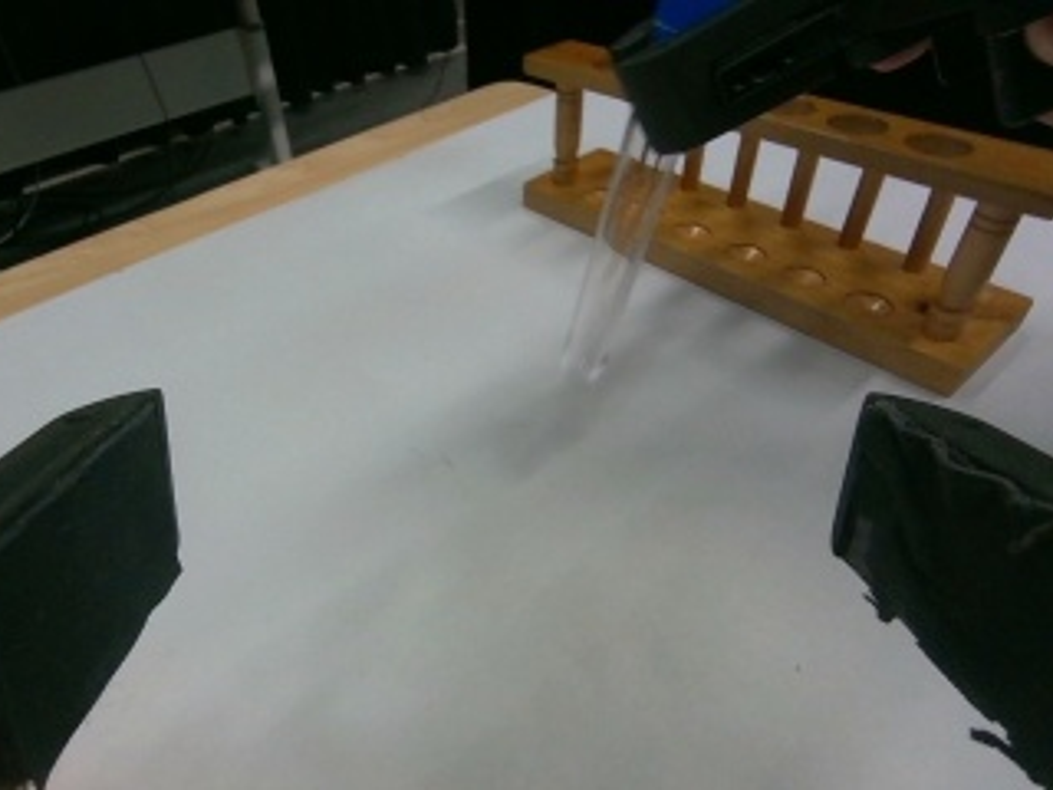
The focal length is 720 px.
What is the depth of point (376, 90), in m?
2.407
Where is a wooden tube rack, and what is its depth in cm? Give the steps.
Position in the image: (916, 314)
Edges: (815, 336), (901, 119)
Apparent size = √((901 − 815)² + (336 − 119)²) = 233 px
Physical size ≈ 9.0 cm
Depth = focal length × physical size ÷ apparent size = 720 × 9.0 ÷ 233 = 27.8 cm
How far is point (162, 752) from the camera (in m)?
0.201
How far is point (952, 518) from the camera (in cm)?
7.1
